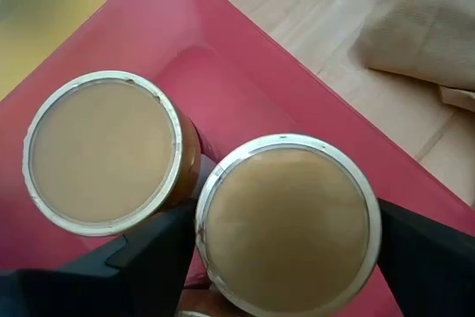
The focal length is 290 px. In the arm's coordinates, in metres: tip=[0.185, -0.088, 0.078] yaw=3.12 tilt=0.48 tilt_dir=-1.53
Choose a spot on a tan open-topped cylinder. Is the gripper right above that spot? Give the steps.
Tan open-topped cylinder: at (288, 212)
Spot straight below the gripper: (275, 211)
Offset right in the picture ~ 0.002 m
Offset up in the picture ~ 0.000 m
Picture right, in the arm's axes = (cos(yaw), sin(yaw)) = (cos(3.12), sin(3.12)) = (-1.000, 0.022)
Picture up, in the arm's axes = (-sin(yaw), cos(yaw)) = (-0.022, -1.000)
Move = offset right * picture right + offset up * picture up = 0.002 * (-1.000, 0.022) + 0.000 * (-0.022, -1.000) = (-0.002, 0.000) m
New position = tip + move = (0.185, -0.088) + (-0.002, 0.000) = (0.183, -0.088) m
Distance to move = sqrt((-0.002)**2 + 0.000**2) = 0.002 m
Lined up (within 0.02 m)? 0.002 < 0.02, so yes
